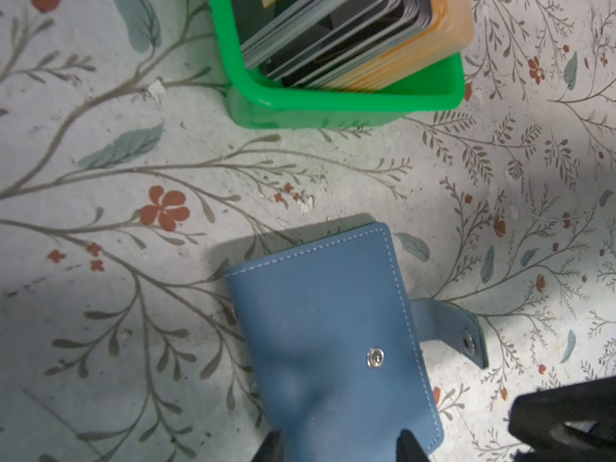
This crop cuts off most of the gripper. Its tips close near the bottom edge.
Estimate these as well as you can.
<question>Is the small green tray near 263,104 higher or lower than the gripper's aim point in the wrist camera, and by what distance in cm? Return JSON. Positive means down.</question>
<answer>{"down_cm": -8.9}</answer>
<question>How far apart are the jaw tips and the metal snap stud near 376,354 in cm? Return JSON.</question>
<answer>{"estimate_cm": 4.5}</answer>
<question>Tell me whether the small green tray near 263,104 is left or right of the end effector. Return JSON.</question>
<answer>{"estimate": "left"}</answer>
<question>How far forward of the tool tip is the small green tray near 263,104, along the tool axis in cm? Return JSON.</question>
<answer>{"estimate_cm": 3.6}</answer>
